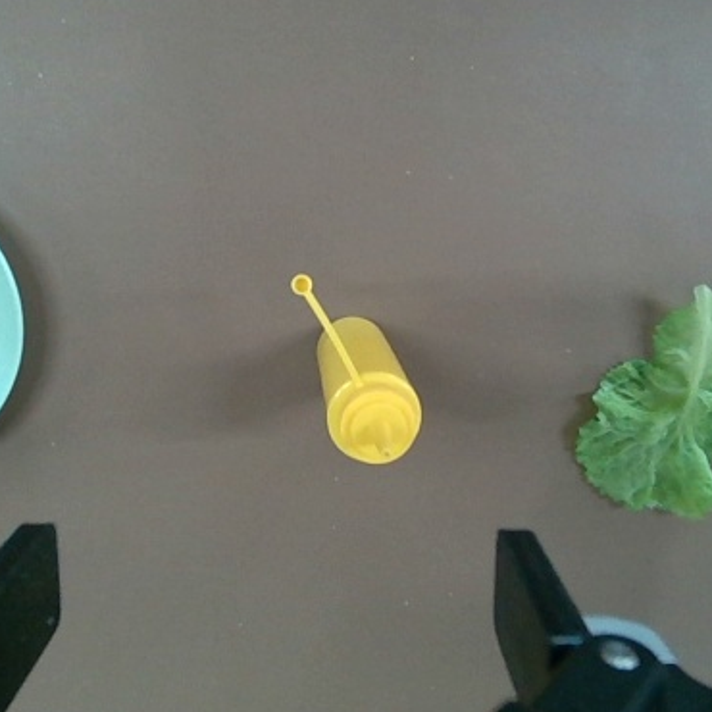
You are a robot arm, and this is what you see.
Suppose the yellow squeeze bottle at (368, 397) is dragged straight away from the lettuce leaf. Which way does it move in the camera's view, left or right?
left
If the lettuce leaf and the yellow squeeze bottle at (368, 397) swapped places, on which side of the lettuce leaf would the yellow squeeze bottle at (368, 397) then be in the image, right or left?
right
